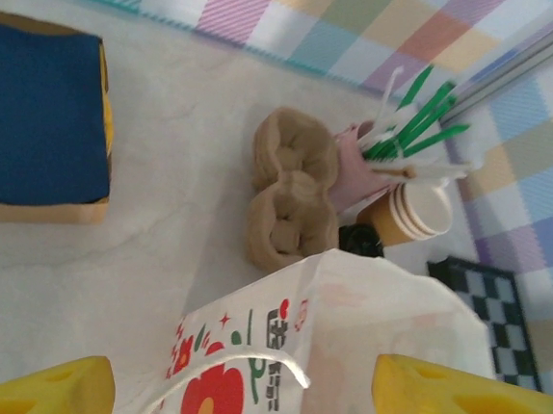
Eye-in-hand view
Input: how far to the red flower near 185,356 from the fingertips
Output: Close to 25.7cm.
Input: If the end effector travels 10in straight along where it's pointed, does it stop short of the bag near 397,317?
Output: No.
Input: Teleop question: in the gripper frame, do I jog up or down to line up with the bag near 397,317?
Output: In the end effector's frame, pointing straight at the bag near 397,317 requires the gripper to move down.
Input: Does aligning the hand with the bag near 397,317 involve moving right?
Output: Yes.
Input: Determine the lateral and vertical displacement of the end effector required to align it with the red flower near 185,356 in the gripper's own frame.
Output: It's 4.8cm to the left and 17.3cm down in the gripper's frame.
